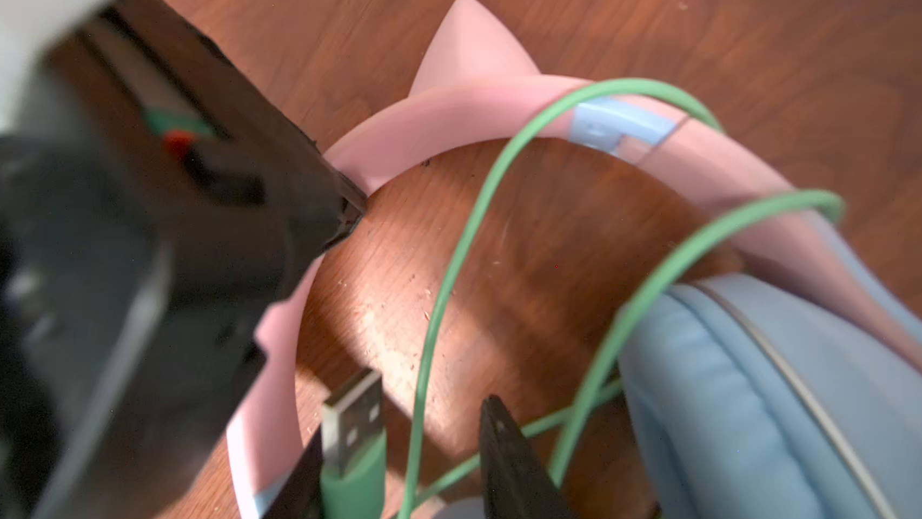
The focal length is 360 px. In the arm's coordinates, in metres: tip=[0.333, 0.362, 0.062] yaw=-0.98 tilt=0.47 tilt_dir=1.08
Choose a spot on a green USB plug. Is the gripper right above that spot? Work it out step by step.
Green USB plug: at (354, 434)
Where the gripper would land: (436, 351)
Offset right in the image ≈ -0.006 m
Offset up in the image ≈ 0.011 m (measured in the arm's xy plane; from this camera angle, the point appears below the landing spot)
Image right, in the arm's axes = (cos(yaw), sin(yaw)) = (cos(-0.98), sin(-0.98)) = (0.557, -0.830)
Image up, in the arm's axes = (-sin(yaw), cos(yaw)) = (0.830, 0.557)
Move = offset right * image right + offset up * image up = -0.006 * (0.557, -0.830) + 0.011 * (0.830, 0.557) = (0.006, 0.011) m
Target = tip + move = (0.333, 0.362) + (0.006, 0.011) = (0.339, 0.373) m
Length of the move = sqrt(0.006^2 + 0.011^2) = 0.013 m
Lined up (within 0.02 m)? 0.013 < 0.02, so yes
